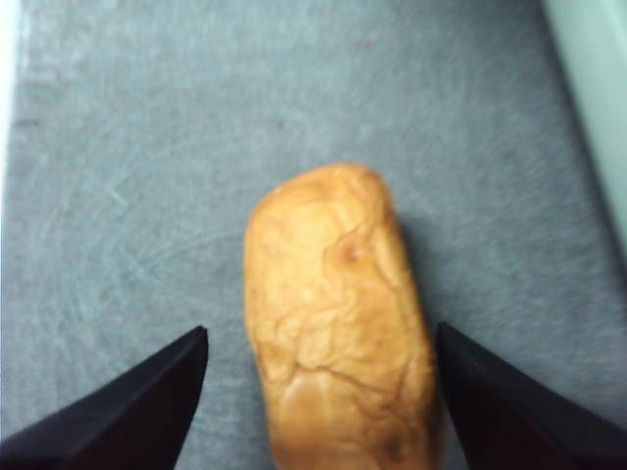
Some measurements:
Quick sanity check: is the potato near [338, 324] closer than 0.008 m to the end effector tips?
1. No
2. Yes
1
